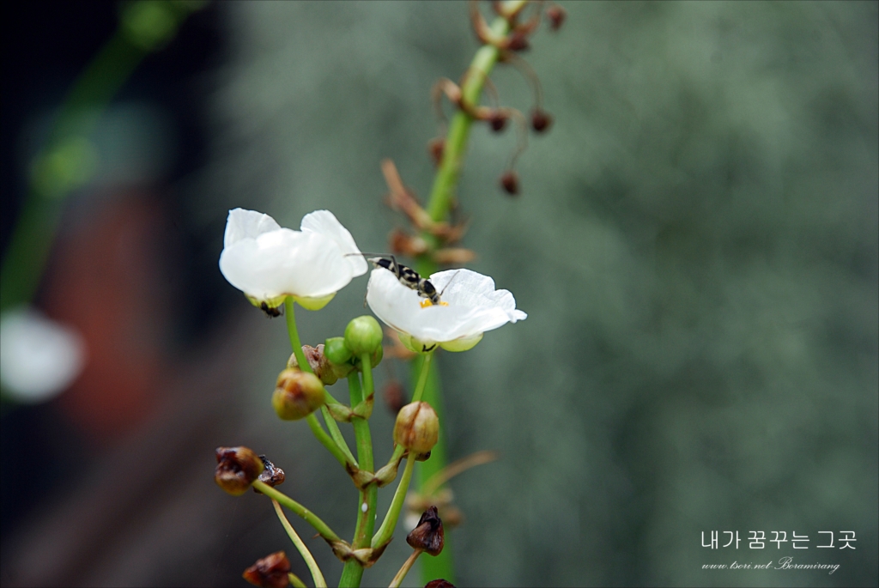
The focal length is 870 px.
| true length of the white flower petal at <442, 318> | 2.8 cm |
